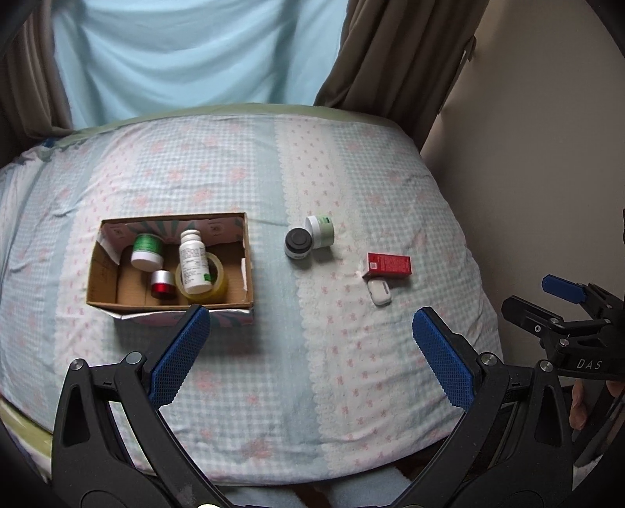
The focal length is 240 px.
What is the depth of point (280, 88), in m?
0.90
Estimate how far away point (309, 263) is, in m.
0.50
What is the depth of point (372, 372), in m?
0.40
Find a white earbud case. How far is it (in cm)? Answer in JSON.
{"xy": [380, 291], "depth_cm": 47.7}
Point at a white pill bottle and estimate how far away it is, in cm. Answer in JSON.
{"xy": [193, 259], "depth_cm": 36.3}
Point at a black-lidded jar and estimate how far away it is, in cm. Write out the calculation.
Location: (298, 242)
Edge pixels: (298, 227), (298, 259)
Apparent span = 259 − 227 = 32 px
Actual span ≈ 6.3 cm
Depth = focal length × actual span / apparent span = 240 × 6.3 / 32 = 47.2 cm
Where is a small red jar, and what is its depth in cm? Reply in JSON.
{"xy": [162, 283], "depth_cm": 36.6}
